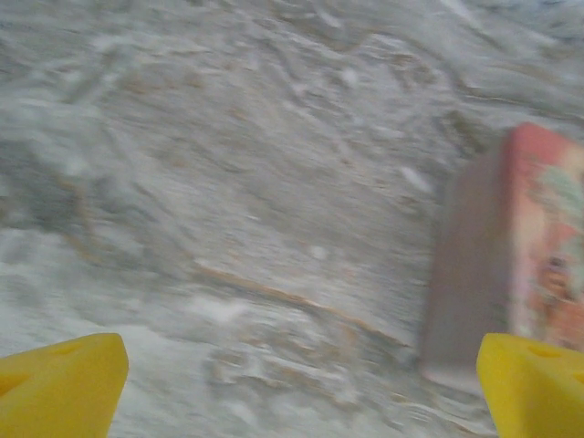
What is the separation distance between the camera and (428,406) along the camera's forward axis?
0.815ft

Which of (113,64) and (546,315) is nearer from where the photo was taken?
(546,315)

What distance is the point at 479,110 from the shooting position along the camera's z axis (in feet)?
1.179

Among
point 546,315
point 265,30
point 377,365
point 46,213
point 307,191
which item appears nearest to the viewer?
point 546,315

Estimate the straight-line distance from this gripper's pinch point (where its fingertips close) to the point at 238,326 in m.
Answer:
0.148

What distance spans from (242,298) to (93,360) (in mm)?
160

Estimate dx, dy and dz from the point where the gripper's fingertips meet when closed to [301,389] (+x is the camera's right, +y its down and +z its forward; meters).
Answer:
(0.005, 0.075, 0.137)

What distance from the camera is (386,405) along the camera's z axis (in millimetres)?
241

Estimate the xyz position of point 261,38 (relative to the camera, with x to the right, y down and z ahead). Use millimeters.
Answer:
(-25, -160, 316)

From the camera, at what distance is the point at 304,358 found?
0.237m

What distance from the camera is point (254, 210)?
262 mm

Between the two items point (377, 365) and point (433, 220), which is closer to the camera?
point (377, 365)

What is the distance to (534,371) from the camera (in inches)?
2.85

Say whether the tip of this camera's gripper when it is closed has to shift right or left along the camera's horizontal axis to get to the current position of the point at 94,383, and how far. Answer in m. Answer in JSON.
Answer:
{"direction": "left", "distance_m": 0.047}

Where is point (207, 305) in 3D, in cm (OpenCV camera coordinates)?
(-5.3, 5.6, 23.2)

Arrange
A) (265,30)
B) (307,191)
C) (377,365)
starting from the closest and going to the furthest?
(377,365) → (307,191) → (265,30)

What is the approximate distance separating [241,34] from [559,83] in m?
0.367

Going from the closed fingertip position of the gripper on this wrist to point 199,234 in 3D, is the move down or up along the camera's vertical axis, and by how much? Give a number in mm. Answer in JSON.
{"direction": "up", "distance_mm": 24}

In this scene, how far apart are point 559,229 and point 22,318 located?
12.62 inches

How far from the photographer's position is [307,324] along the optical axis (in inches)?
9.63

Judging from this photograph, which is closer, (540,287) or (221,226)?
(540,287)

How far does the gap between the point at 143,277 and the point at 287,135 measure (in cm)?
15.3

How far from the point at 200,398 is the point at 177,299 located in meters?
0.061

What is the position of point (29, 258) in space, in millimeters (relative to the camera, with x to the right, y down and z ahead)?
(-157, 24, 214)

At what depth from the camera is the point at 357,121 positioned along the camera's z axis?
31.4 centimetres

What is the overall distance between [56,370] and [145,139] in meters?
0.215

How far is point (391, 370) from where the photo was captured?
0.250m
